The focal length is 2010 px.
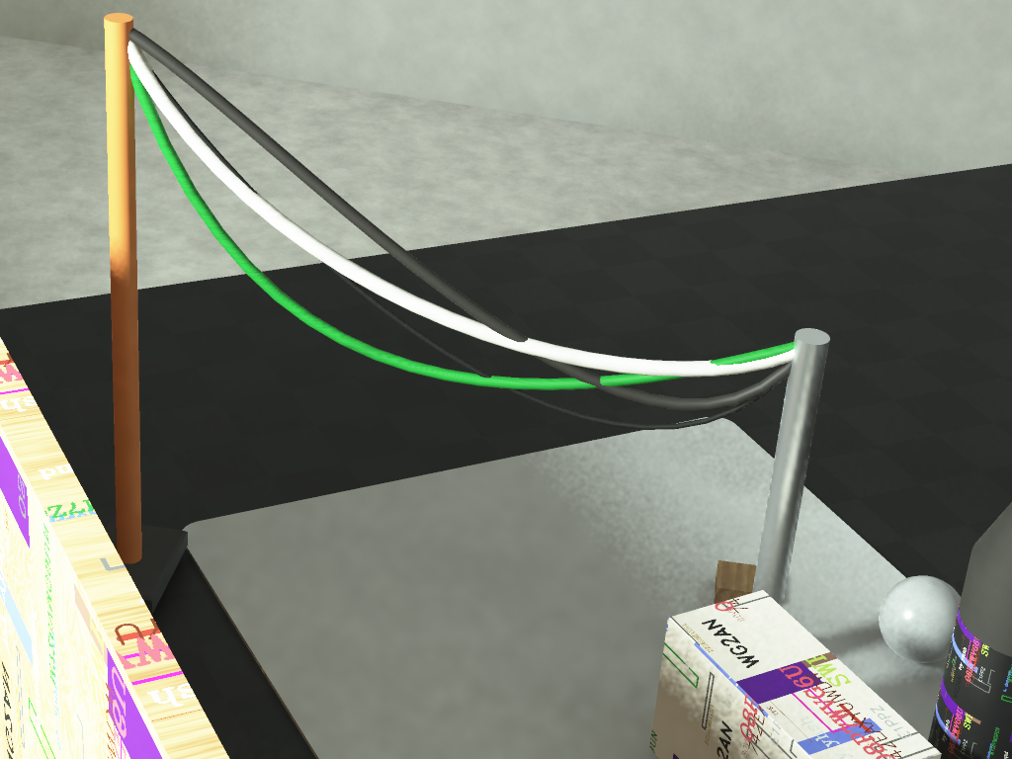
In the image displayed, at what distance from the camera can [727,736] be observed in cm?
113.9

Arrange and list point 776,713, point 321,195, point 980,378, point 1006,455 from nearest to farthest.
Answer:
1. point 776,713
2. point 321,195
3. point 1006,455
4. point 980,378

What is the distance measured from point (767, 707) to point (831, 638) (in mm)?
239

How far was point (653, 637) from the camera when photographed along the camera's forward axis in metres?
1.319

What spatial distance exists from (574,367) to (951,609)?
0.300 meters

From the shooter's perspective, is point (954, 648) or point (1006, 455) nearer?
point (954, 648)

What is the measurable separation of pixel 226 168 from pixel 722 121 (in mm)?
3145

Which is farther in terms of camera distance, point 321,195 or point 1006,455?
point 1006,455

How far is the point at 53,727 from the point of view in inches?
36.02

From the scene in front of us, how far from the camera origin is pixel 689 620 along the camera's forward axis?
1170 mm

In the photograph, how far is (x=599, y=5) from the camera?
4167 millimetres

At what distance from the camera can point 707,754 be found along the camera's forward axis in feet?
3.814

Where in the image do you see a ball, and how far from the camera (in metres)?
[919,618], 1.284 metres

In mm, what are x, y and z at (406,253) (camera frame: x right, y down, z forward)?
(-59, -75, 1189)

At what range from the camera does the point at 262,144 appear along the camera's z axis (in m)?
1.166

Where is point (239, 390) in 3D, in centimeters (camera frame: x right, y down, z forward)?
(-20.7, 0.9, 156.2)

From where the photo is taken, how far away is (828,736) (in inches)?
42.78

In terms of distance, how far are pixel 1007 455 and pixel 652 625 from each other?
39.0cm
